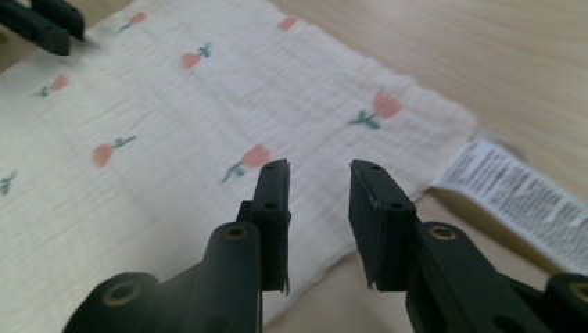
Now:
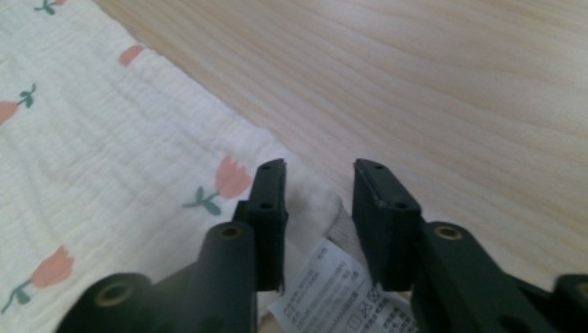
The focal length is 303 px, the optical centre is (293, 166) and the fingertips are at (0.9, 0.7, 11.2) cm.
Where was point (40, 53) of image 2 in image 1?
[209, 22]
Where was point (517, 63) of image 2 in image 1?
out of view
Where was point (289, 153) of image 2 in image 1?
[430, 90]
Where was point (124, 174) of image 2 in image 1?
[296, 101]
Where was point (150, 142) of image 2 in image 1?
[313, 81]
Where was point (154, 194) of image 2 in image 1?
[323, 115]
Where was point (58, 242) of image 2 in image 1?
[255, 141]
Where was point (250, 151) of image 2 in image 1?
[398, 89]
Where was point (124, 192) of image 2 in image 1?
[298, 114]
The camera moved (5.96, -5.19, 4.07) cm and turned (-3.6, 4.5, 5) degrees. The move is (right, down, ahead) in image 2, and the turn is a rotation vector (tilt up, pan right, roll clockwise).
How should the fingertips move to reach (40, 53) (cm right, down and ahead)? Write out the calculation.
In image 1: (209, 22)
Lens distortion: small
With the camera's turn undone = (209, 22) rotated by (3.6, -4.5, -5) degrees = (166, 3)
Shift in x = 166 - 40 = 126 px
Pixels from centre = 166 - 293 = -127 px
Depth = (focal length · move right - pixels from centre · move ahead) / shift = (303 · 5.96 - (-127) · 4.07) / 126 = (1805.88 - (-516.89)) / 126 = 2322.77 / 126 = 18.4 cm
Right of the camera ≈ -15.5 cm
Down from the camera ≈ -7.0 cm
Offset = (right, down, depth) - fingertips = (-15.5, -7.0, 18.4) - (0.9, 0.7, 11.2) = (-16.4, -7.7, 7.2) cm
Between the fingers? no
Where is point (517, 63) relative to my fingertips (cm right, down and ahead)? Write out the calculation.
In image 1: out of view, so can't triangulate
Depth by eye ≈ 12.8 cm
Right of the camera = (x - centre x) · depth / focal length = (517 - 293) · 12.8 / 303 = 9.5 cm
Down from the camera = (y - centre y) · depth / focal length = (63 - 166) · 12.8 / 303 = -4.4 cm
Offset = (right, down, depth) - fingertips = (9.5, -4.4, 12.8) - (0.9, 0.7, 11.2) = (8.6, -5.1, 1.6) cm
Between the fingers? no
